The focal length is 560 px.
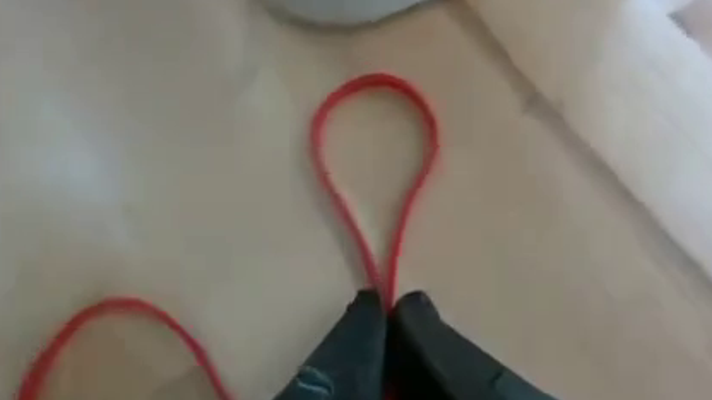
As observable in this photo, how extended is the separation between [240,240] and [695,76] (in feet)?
0.321

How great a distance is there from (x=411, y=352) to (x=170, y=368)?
4.4 cm

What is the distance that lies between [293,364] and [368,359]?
25 mm

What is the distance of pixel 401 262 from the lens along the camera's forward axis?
0.339 feet

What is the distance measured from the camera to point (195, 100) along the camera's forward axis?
11.4 cm

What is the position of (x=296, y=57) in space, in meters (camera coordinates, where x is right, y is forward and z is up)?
(-0.012, 0.118, 0.030)

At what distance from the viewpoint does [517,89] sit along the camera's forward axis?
0.379 feet

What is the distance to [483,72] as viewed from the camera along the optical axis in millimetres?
117

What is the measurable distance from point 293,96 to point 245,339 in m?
0.049

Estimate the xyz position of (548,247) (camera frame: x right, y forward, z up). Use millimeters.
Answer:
(36, 105, -9)

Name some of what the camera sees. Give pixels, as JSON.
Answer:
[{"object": "red rubber band", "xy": [377, 170]}]

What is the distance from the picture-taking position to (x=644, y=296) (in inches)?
4.00

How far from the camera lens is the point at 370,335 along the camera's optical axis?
85 mm

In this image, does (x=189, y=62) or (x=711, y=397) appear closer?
(x=711, y=397)

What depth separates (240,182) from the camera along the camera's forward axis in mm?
108

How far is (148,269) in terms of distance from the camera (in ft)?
0.337
